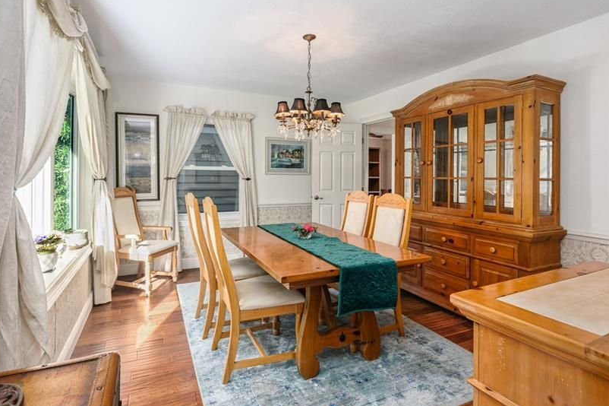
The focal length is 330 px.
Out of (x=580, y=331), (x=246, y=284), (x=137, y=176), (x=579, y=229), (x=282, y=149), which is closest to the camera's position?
(x=580, y=331)

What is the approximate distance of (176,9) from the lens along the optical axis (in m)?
2.39

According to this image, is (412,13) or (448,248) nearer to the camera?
(412,13)

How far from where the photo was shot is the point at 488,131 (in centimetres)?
289

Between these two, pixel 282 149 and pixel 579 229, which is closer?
pixel 579 229

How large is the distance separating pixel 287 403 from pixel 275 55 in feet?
9.67

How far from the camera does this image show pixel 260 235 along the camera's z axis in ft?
9.80

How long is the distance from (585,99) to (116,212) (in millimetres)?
4613

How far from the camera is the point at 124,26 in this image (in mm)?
2648

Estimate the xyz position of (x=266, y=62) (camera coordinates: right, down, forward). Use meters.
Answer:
(-0.41, -1.48, 3.47)

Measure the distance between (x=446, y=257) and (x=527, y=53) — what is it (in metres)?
1.95

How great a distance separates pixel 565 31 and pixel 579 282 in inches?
103

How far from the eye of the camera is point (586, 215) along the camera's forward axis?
2.65 m

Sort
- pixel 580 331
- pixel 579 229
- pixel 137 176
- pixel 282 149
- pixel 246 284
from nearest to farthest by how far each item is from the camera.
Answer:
pixel 580 331
pixel 246 284
pixel 579 229
pixel 137 176
pixel 282 149

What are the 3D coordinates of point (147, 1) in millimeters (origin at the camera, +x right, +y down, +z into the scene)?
(-1105, -1416, 2275)

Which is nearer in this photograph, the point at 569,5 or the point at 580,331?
the point at 580,331

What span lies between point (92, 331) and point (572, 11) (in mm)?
4437

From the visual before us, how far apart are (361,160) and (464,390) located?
12.1ft

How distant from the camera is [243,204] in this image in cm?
475

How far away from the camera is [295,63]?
3.50 meters

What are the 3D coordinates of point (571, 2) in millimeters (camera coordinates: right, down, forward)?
(1853, -1394, 2351)

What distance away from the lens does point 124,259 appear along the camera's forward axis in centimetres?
390

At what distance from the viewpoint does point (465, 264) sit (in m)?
3.00
